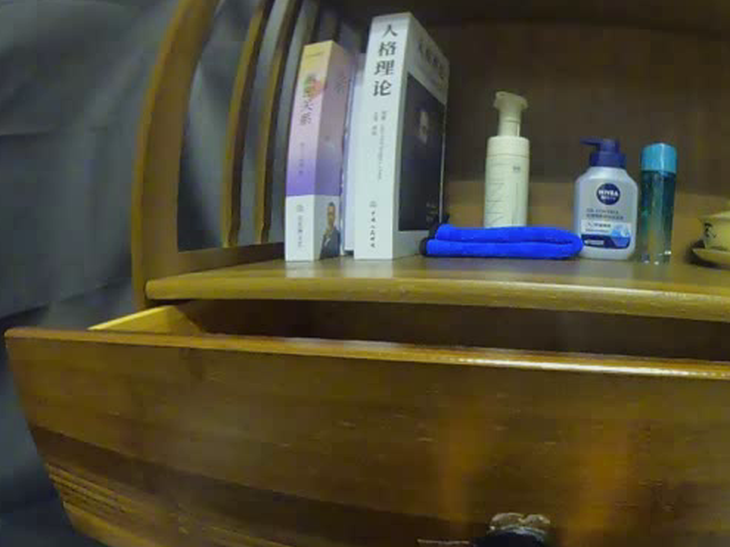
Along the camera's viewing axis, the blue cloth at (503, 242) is 396 millimetres out.
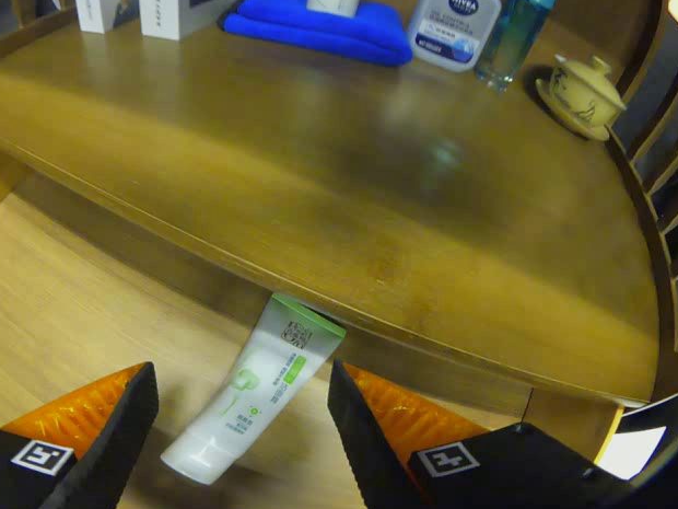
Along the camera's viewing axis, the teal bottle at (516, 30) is 199 millimetres out.
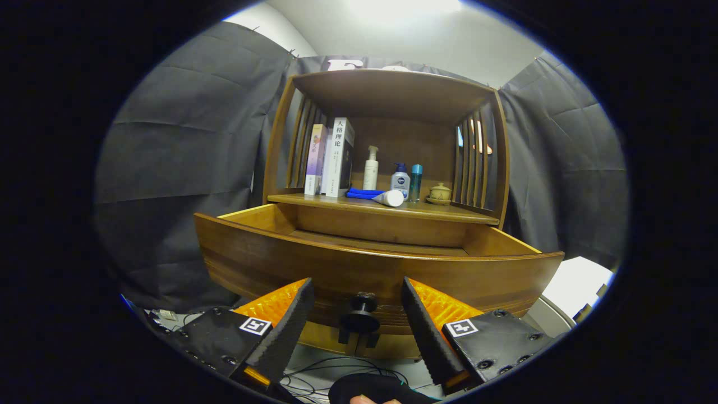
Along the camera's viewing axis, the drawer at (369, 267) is 158 millimetres out.
